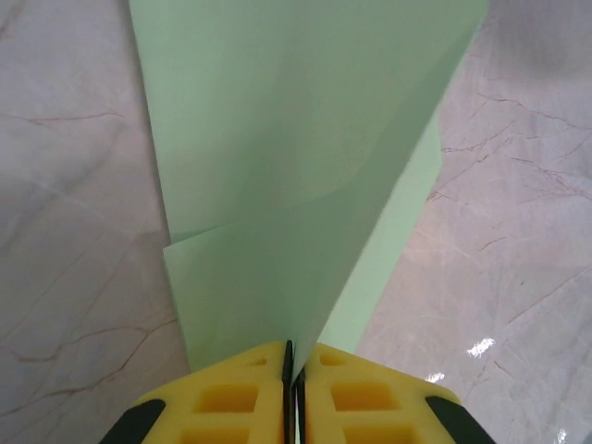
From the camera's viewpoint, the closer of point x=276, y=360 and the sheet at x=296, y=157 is point x=276, y=360.
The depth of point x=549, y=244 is 173mm.
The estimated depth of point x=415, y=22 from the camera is 121mm.
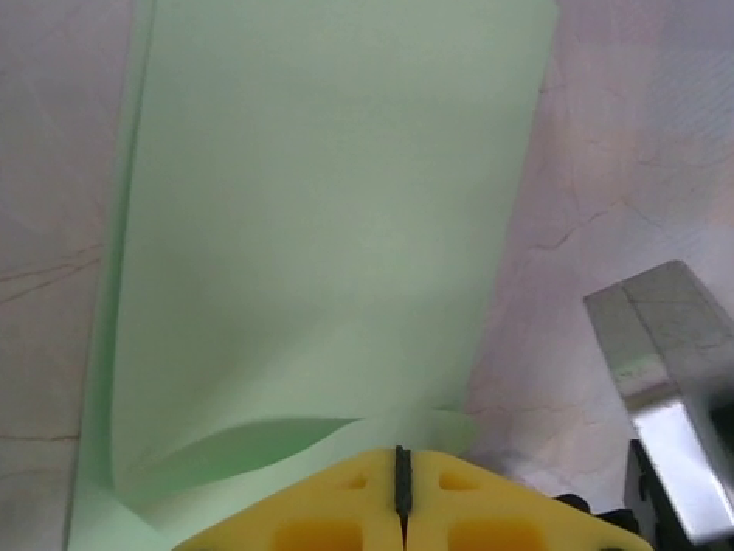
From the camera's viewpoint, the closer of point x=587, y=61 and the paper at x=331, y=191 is the paper at x=331, y=191.
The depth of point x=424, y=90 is 121mm.
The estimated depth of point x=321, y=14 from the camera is 98mm.
